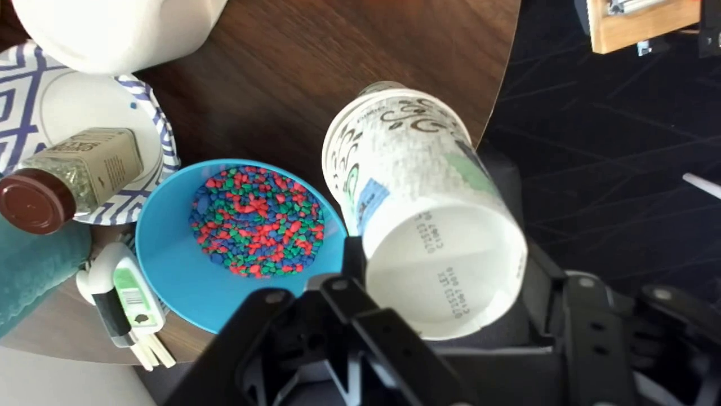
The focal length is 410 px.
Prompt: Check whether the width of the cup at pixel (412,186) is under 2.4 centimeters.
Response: no

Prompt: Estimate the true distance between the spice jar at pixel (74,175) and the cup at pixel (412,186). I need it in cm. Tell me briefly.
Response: The distance is about 25.7 centimeters.

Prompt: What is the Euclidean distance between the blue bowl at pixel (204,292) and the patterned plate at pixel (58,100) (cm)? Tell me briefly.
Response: Looks like 20.0 centimeters.

